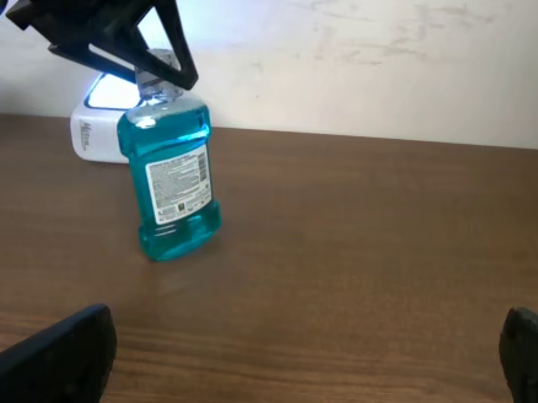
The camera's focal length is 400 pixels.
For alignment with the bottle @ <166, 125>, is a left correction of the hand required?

yes

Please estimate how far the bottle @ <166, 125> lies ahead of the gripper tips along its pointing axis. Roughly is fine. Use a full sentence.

Measured along the approach axis, the fingertips are short of the bottle @ <166, 125> by 22 centimeters.

